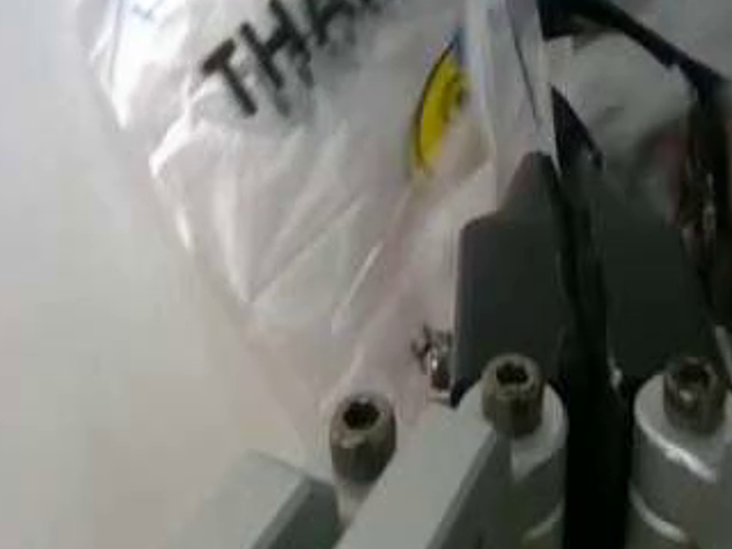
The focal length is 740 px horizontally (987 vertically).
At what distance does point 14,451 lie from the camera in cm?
40.6

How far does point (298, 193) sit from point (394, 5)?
3.48 inches

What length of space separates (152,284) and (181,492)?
8.5cm

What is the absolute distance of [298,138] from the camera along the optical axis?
0.381 meters

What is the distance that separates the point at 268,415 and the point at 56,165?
145mm

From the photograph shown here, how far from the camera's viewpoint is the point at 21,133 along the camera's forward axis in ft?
1.289

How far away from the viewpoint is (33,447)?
0.408 m

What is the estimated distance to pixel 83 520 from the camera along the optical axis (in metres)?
0.416

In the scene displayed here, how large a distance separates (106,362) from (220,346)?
56 mm

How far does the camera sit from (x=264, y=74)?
0.377 metres

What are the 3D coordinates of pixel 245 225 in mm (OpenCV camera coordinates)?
(-57, -19, 380)

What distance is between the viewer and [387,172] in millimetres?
389

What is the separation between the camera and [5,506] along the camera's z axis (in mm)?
408

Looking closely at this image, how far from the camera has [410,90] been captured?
1.273 ft

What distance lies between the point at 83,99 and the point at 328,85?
0.402 ft

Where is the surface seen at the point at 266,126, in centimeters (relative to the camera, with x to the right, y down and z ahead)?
(-4.8, -5.5, 37.9)

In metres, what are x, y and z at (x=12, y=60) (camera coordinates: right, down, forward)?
(-0.170, -0.079, 0.389)

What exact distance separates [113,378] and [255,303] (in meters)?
0.085
